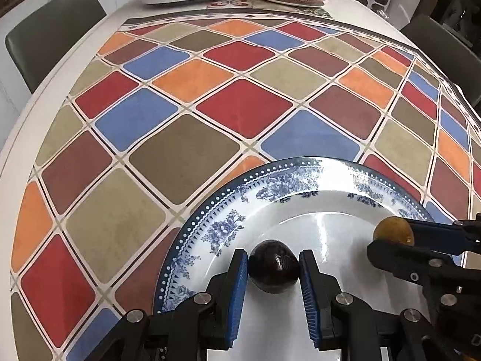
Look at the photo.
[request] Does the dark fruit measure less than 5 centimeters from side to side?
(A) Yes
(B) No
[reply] (A) Yes
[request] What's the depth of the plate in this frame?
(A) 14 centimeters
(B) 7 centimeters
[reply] (A) 14 centimeters
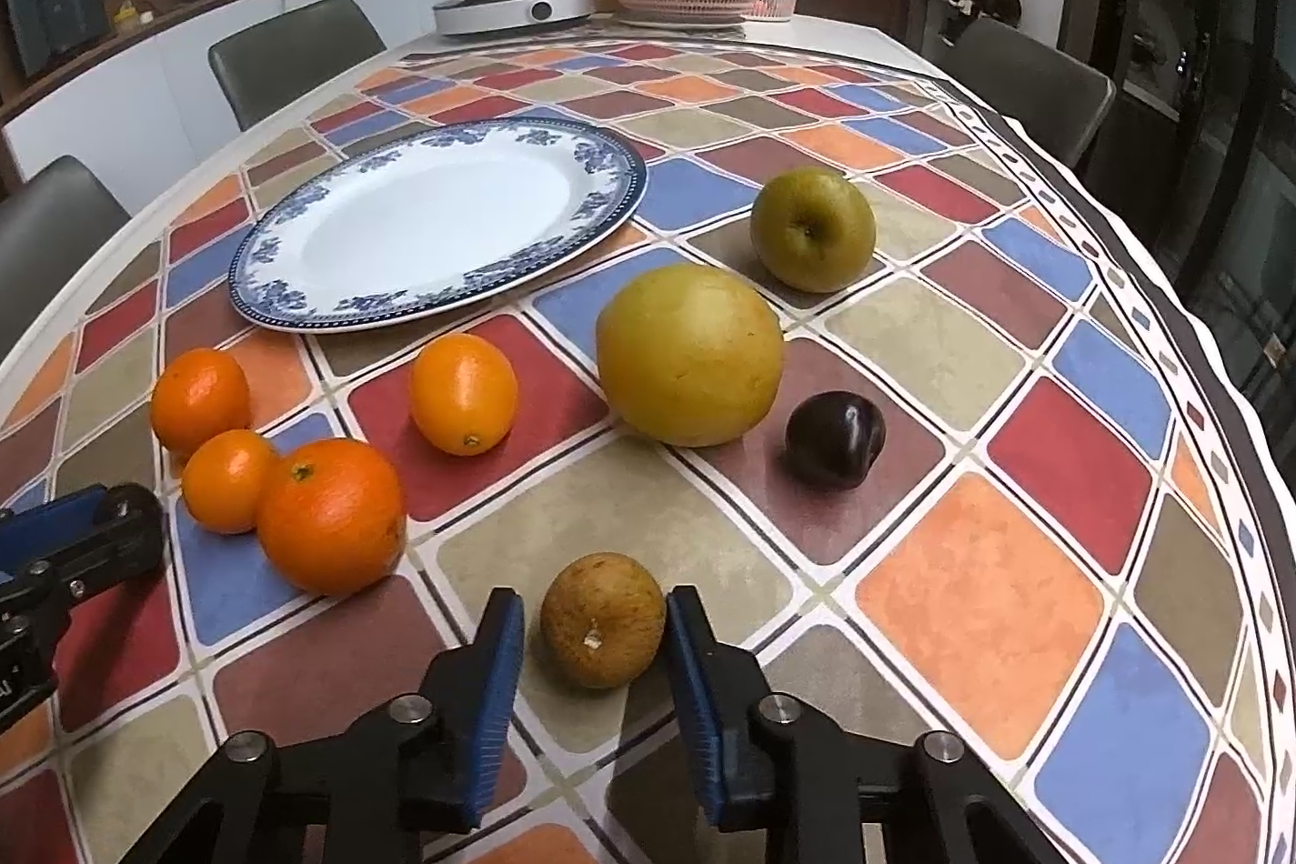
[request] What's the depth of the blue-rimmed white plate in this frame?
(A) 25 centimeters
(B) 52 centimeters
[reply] (A) 25 centimeters
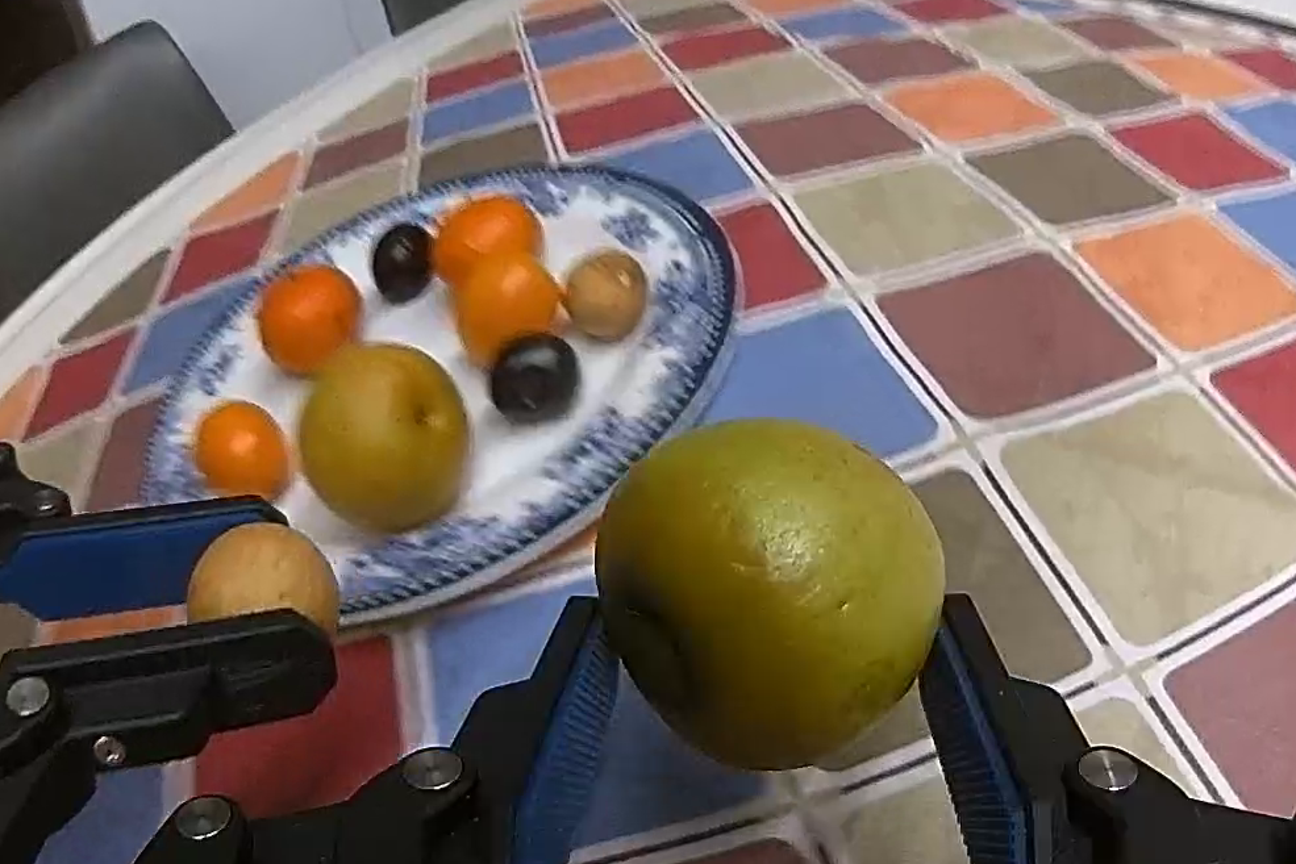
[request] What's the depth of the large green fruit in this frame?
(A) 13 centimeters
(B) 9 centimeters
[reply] (B) 9 centimeters
